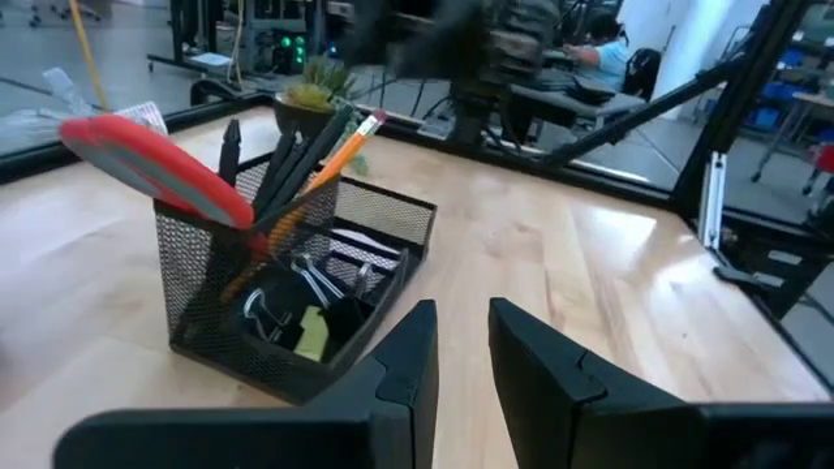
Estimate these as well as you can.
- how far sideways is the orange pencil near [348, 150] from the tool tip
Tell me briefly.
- 2.2 inches left, roughly.
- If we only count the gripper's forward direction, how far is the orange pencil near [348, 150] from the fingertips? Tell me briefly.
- About 6.6 inches along the axis.
